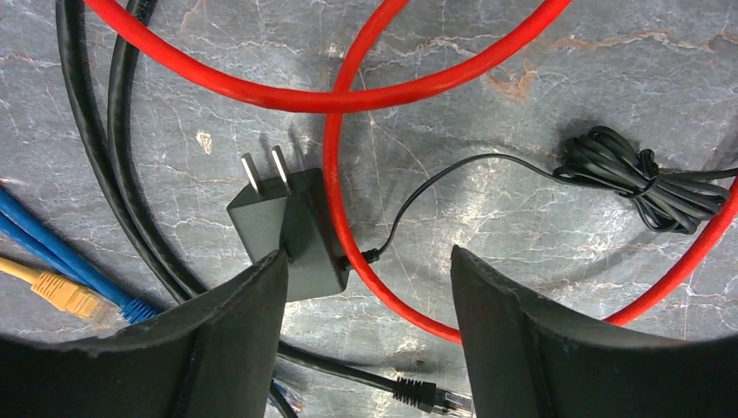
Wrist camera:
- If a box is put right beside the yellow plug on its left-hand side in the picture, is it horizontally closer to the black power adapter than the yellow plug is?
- No
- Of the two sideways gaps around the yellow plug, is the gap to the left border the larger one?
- No
